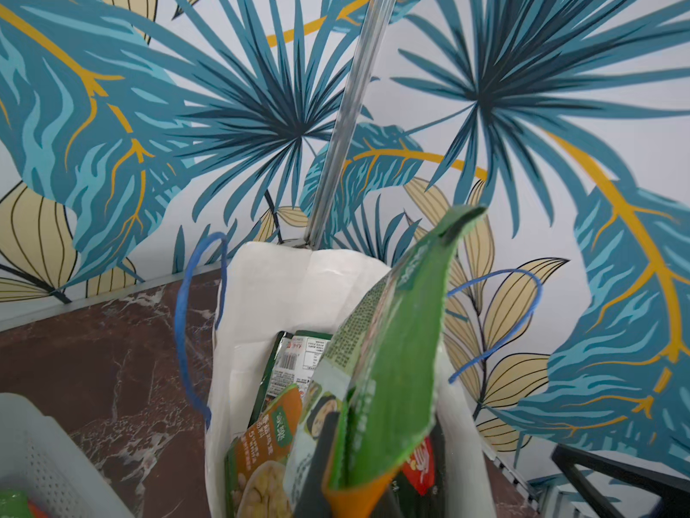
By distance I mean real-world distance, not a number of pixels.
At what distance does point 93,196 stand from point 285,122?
34.2 centimetres

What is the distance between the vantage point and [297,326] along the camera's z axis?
457mm

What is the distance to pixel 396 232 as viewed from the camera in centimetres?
65.1

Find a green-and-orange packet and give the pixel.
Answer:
[393,359]

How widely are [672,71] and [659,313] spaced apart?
27.4cm

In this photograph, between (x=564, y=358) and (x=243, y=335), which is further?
(x=564, y=358)

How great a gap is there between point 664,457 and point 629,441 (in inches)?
1.42

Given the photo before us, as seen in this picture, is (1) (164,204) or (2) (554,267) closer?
(2) (554,267)

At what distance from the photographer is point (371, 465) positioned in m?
0.067

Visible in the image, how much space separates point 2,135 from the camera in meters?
0.336

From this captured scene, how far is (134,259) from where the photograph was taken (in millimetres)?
537

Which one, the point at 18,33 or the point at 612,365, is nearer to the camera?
the point at 18,33

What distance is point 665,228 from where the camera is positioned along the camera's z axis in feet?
1.176

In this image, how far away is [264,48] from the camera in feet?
1.544

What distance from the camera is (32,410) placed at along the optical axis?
0.293m

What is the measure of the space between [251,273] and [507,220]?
0.412 metres

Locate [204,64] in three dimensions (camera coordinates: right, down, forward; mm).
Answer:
(-209, -270, 429)

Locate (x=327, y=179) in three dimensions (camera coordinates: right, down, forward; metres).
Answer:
(-0.045, -0.189, 0.735)
